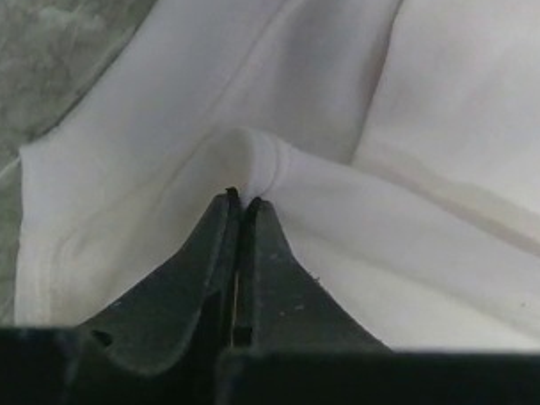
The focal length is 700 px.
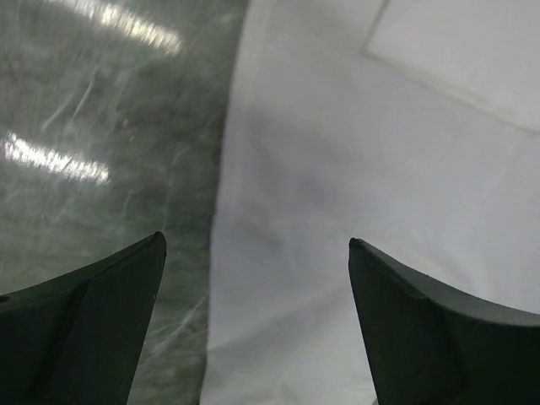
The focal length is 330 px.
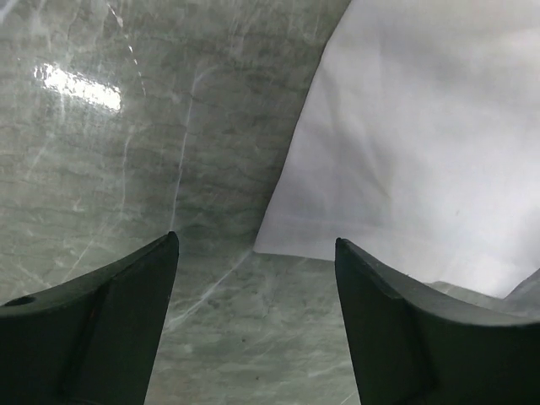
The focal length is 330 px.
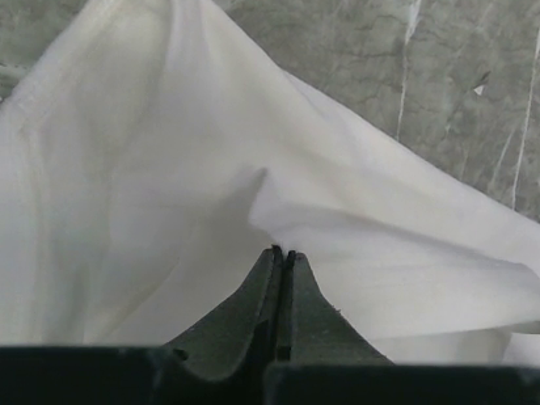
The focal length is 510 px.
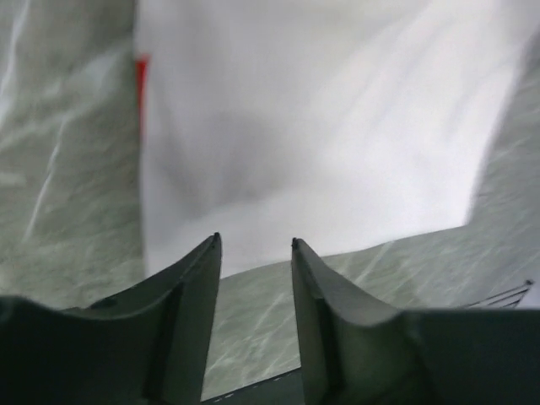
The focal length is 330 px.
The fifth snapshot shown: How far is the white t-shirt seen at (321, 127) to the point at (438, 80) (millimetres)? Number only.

95

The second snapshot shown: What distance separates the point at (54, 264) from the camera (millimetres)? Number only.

190

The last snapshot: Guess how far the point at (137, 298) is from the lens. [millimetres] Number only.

79

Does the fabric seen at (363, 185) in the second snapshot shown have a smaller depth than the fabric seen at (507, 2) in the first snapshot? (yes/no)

No

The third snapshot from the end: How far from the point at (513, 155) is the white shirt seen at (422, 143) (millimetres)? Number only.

55

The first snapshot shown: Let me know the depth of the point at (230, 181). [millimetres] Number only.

168

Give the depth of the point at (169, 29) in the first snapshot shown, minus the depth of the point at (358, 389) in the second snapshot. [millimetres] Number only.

-161

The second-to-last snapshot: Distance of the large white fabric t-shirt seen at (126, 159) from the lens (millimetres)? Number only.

191

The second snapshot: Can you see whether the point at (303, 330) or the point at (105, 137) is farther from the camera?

point at (303, 330)

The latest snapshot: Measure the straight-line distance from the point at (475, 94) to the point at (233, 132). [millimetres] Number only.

196

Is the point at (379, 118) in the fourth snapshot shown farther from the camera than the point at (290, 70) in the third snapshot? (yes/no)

Yes

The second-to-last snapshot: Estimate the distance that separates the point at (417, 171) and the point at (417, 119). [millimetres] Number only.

27

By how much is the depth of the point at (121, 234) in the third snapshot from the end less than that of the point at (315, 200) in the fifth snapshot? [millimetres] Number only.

64

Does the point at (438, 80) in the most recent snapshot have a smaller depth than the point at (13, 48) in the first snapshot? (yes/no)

No

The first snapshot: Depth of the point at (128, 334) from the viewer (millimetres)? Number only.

79

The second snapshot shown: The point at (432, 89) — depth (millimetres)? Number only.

223

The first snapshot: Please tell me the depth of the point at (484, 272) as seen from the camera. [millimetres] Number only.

209

